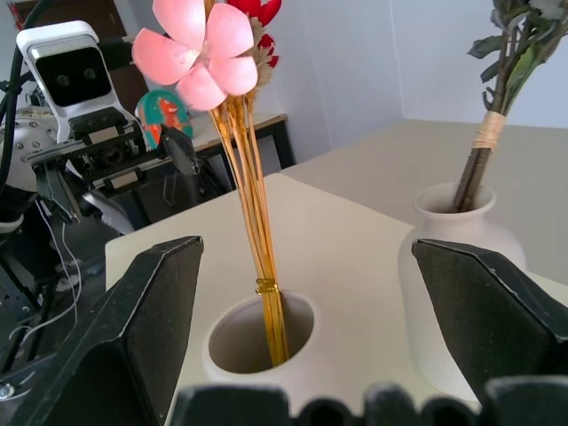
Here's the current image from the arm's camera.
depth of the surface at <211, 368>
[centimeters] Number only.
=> 17.4
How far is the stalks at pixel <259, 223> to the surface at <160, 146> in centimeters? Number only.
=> 10.4
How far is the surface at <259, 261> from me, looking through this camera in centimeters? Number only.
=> 19.7
